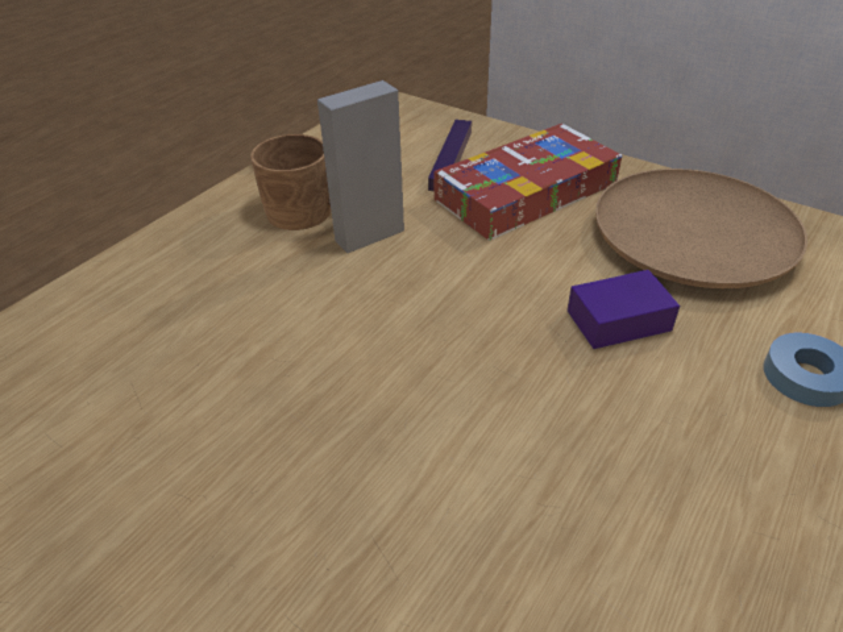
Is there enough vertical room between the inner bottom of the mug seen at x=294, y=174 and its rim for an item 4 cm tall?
yes
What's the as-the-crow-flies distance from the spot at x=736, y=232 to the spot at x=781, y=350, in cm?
20 cm
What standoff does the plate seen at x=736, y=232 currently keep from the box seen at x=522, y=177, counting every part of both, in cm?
2 cm
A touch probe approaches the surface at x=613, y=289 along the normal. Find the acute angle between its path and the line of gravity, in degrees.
0 degrees
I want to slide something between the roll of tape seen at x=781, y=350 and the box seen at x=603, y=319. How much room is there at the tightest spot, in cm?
8 cm
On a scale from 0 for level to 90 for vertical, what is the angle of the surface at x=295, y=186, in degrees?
89 degrees
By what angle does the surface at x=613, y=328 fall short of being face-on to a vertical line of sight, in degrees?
89 degrees
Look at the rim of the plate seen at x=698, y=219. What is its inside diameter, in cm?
21 cm
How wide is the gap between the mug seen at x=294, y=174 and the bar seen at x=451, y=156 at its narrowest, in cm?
10 cm
